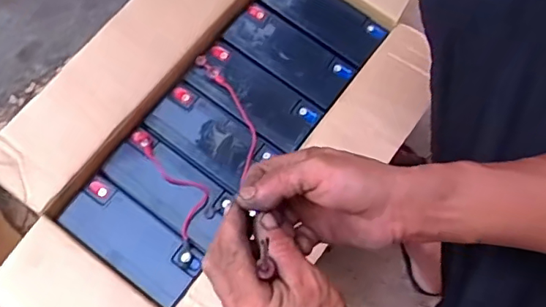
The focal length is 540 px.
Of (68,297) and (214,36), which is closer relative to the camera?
(68,297)

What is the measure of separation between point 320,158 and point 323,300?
96mm

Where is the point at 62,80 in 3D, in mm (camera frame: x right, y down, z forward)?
(-244, -85, 625)

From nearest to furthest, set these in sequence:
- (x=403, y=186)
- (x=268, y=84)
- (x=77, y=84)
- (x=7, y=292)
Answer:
(x=403, y=186) → (x=7, y=292) → (x=77, y=84) → (x=268, y=84)

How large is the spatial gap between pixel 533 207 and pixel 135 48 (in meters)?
0.478

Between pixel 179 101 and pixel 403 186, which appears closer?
pixel 403 186

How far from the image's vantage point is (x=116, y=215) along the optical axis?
63.4 centimetres

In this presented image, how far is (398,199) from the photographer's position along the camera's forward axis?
375 mm

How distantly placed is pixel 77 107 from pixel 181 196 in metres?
0.158

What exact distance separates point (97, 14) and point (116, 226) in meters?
0.442

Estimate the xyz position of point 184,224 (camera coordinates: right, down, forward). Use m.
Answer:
(-0.105, 0.084, 0.636)

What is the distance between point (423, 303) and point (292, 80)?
36.3cm

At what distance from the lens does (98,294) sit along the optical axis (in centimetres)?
57.8

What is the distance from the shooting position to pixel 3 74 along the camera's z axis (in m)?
0.892

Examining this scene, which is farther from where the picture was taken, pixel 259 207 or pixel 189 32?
pixel 189 32

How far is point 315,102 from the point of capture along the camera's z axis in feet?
2.264

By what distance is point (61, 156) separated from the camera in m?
0.623

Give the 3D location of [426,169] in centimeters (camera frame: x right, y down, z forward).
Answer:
(10.7, 1.2, 37.8)

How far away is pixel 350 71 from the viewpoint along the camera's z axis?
700 mm

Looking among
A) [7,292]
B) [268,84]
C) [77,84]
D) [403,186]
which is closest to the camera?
[403,186]

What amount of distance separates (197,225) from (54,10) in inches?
19.93

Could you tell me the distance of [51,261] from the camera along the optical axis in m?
0.590

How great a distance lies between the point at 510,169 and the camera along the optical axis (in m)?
0.388
